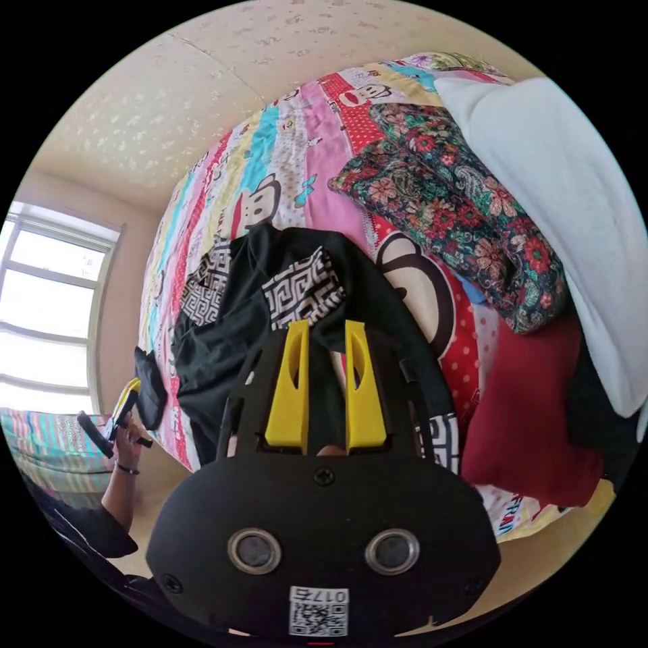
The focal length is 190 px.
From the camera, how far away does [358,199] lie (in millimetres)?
200

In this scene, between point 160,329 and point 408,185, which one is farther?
point 160,329

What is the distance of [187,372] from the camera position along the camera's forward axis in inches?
13.71

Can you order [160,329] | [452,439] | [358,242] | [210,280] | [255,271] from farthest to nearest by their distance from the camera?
[160,329] → [210,280] → [255,271] → [358,242] → [452,439]

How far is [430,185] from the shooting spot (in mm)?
140

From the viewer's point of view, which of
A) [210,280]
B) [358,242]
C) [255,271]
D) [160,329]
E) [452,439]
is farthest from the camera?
[160,329]

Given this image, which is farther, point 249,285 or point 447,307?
point 249,285

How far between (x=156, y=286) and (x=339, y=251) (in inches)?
33.95

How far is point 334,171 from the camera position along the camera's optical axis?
0.27 metres

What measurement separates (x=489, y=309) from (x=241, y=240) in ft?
1.38

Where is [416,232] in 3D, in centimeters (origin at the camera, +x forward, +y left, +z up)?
(16.0, -9.1, 9.7)

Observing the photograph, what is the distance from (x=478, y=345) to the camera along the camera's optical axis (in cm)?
16.1

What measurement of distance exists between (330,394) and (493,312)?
219 mm

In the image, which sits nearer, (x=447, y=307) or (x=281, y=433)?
(x=281, y=433)

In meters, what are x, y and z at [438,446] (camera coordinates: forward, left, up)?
(0.146, -0.113, -0.115)

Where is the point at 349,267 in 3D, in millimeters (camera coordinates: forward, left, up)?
(226, -31, 78)

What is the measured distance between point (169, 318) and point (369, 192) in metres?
0.67

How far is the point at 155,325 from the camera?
57.8cm

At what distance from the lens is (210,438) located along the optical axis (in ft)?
0.98

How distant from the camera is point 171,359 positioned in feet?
1.54

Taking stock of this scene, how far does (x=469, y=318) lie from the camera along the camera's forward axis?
0.553ft

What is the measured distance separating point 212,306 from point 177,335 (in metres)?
0.17

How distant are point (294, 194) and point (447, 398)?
15.55 inches
